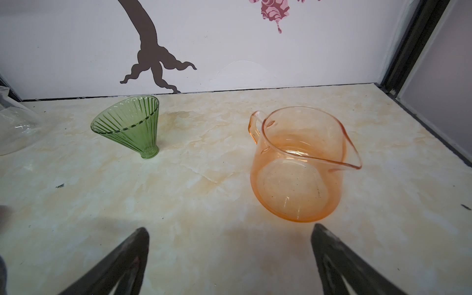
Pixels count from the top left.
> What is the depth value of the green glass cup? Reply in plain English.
The distance from the camera to the green glass cup is 27.8 cm.
